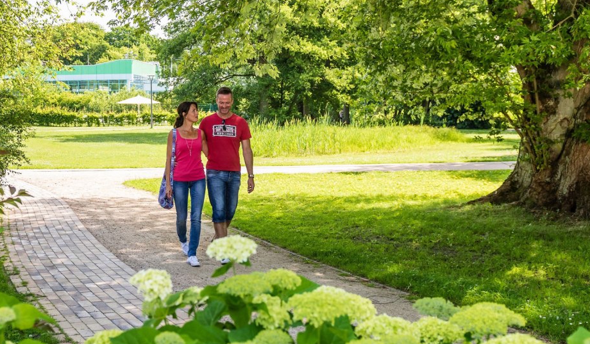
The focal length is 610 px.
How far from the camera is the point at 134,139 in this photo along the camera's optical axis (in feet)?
120

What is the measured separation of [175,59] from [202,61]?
1178 inches

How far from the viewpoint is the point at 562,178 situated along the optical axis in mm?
10017

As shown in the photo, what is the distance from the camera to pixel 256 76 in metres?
37.5

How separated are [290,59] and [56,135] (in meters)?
16.7

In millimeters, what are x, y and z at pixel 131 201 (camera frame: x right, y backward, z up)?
(-3535, -12813, -635)

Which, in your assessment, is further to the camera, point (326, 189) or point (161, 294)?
point (326, 189)

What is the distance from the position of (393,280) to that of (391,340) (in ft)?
19.2

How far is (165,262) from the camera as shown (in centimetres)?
767

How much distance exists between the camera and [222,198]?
7666 mm

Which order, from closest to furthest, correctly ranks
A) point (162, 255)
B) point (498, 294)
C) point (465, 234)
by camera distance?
point (498, 294)
point (162, 255)
point (465, 234)

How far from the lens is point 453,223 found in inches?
411

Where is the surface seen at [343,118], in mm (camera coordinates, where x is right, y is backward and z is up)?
(2996, -39448, 3421)

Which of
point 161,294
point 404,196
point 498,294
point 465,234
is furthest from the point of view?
point 404,196

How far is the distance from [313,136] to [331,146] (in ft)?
2.99

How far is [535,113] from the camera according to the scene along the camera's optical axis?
987 cm

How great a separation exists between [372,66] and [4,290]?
6662 mm

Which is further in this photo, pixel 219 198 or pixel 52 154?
pixel 52 154

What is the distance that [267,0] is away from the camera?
30.9ft

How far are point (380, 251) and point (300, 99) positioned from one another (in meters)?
33.1

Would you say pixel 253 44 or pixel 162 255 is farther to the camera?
pixel 253 44

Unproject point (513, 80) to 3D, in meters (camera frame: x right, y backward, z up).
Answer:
(3.39, -10.03, 1.45)

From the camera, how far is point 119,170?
1932cm
